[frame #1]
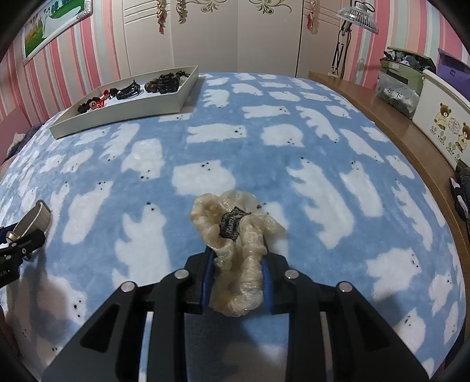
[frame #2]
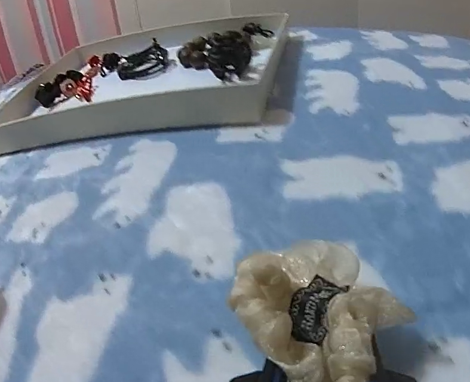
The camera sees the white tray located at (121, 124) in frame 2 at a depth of 12.0in.
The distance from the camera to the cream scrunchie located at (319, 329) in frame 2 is 4.1in.
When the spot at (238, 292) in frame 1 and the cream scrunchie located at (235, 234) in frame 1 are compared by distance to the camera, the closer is the spot at (238, 292) in frame 1.
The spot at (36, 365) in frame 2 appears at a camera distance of 6.1in.
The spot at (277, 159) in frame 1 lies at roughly 7.2in from the camera.
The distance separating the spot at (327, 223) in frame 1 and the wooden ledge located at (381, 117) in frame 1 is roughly 16.8in.
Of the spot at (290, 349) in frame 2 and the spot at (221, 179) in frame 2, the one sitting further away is the spot at (221, 179) in frame 2.
